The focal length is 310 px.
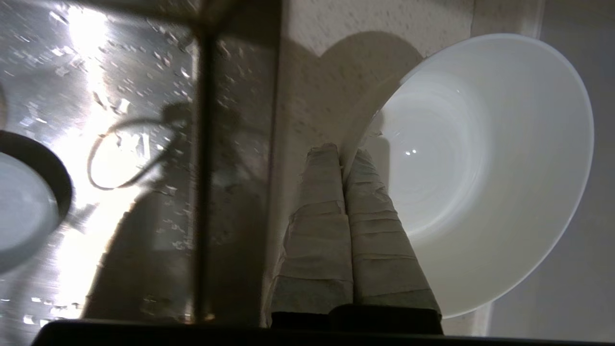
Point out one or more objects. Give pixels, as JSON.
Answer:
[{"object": "grey-white bowl", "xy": [481, 182]}, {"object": "speckled counter", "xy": [375, 19]}]

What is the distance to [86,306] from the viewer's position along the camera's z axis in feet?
1.201
